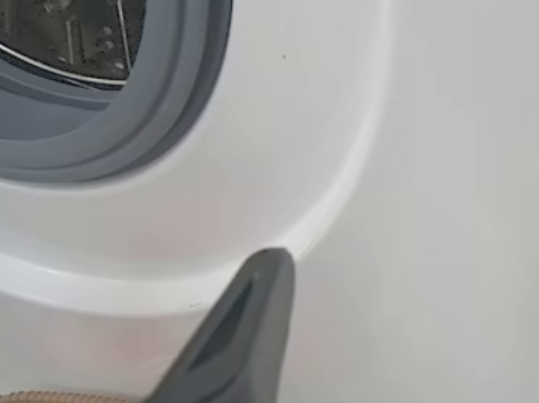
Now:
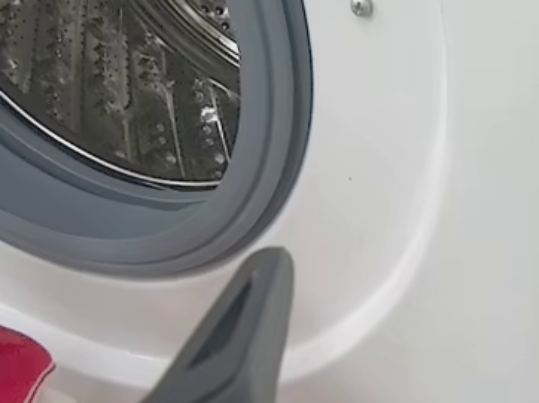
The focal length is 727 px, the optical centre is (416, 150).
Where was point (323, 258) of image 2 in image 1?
[260, 162]
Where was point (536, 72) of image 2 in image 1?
out of view
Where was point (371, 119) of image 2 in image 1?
out of view
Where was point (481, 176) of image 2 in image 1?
[435, 42]
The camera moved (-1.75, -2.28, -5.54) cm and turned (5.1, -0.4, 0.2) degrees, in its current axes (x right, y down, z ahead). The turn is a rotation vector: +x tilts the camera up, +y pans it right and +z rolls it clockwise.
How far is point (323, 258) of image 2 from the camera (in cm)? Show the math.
Match in image 1: (260, 162)
Lens distortion: small
With the camera's turn undone = (260, 162) rotated by (-5.1, 0.4, -0.2) degrees = (265, 227)
Disparity in x = 265 − 323 = -58 px
Pixels from centre = 265 − 416 = -151 px
Depth = (focal length × move right − pixels from centre × move ahead) / disparity = (727 × (-1.75) − (-151) × (-5.54)) / (-58) = (-1272.25 − 836.54) / (-58) = -2108.79 / (-58) = 36.4 cm
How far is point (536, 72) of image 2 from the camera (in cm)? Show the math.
Match in image 1: out of view, so can't triangulate
Depth ≈ 24.4 cm
